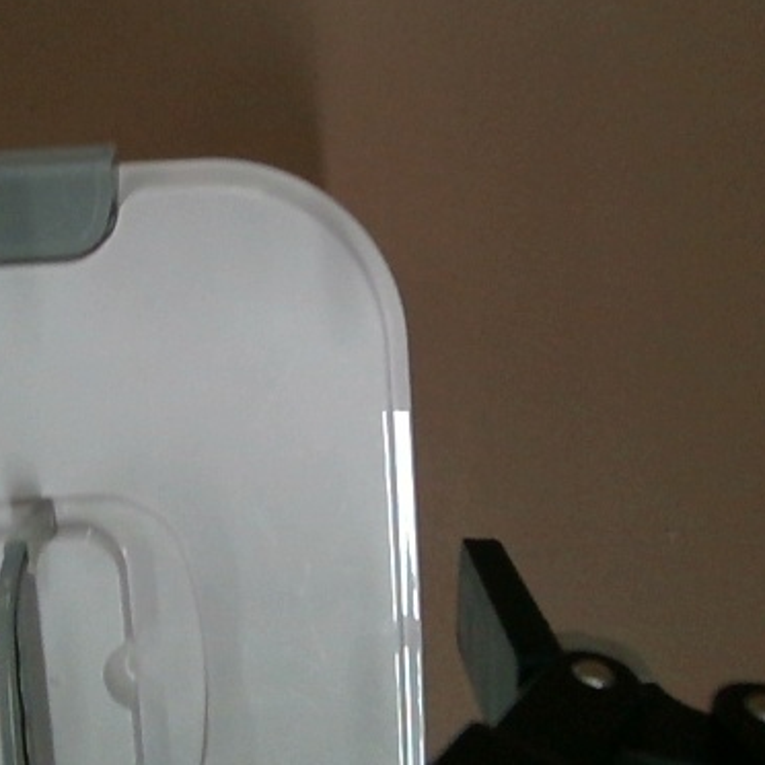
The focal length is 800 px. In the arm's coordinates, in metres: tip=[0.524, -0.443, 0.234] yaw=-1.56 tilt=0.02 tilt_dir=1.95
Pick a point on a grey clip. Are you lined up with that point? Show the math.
Grey clip: at (5, 208)
Where the gripper would land: (245, 458)
Gap right in the picture ≈ -0.067 m
Gap up in the picture ≈ 0.078 m
Picture right, in the arm's axes = (cos(yaw), sin(yaw)) = (cos(-1.56), sin(-1.56)) = (0.011, -1.000)
Picture up, in the arm's axes = (-sin(yaw), cos(yaw)) = (1.000, 0.011)
Move = gap right · picture right + gap up · picture up = -0.067 · (0.011, -1.000) + 0.078 · (1.000, 0.011) = (0.077, 0.068) m
Goal = tip + move = (0.524, -0.443) + (0.077, 0.068) = (0.601, -0.375) m
Distance to move = √(0.077² + 0.068²) = 0.103 m
Lined up (within 0.02 m)? 0.103 ≥ 0.02, so no
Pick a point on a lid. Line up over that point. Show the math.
Lid: at (165, 416)
Where the gripper would land: (245, 458)
Gap right in the picture ≈ -0.024 m
Gap up in the picture ≈ 0.014 m
Picture right, in the arm's axes = (cos(yaw), sin(yaw)) = (cos(-1.56), sin(-1.56)) = (0.011, -1.000)
Picture up, in the arm's axes = (-sin(yaw), cos(yaw)) = (1.000, 0.011)
Move = gap right · picture right + gap up · picture up = -0.024 · (0.011, -1.000) + 0.014 · (1.000, 0.011) = (0.014, 0.024) m
Goal = tip + move = (0.524, -0.443) + (0.014, 0.024) = (0.538, -0.419) m
Distance to move = √(0.014² + 0.024²) = 0.028 m
Lined up to begin with (within 0.02 m)? 0.028 ≥ 0.02, so no
